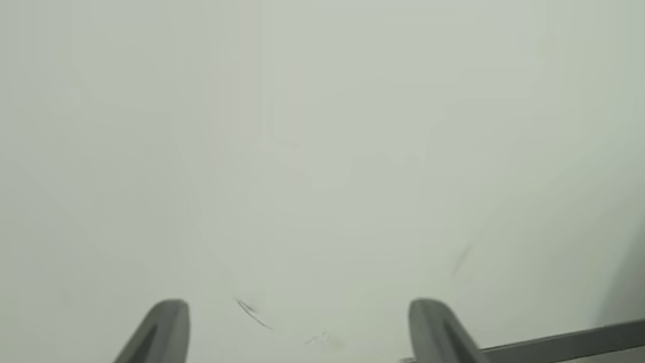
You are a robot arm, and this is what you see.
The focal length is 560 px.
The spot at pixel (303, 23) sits 54.3 centimetres from the camera.
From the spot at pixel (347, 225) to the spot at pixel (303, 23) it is 22.5 centimetres.
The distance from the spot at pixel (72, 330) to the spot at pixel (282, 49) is 40.9 centimetres.
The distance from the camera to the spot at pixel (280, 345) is 69.4 centimetres.
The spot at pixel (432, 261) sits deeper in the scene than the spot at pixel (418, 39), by 11.0 centimetres.
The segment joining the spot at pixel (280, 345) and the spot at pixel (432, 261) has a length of 21.8 centimetres.
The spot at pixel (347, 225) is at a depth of 63.8 centimetres.
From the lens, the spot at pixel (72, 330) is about 64.1 centimetres away.
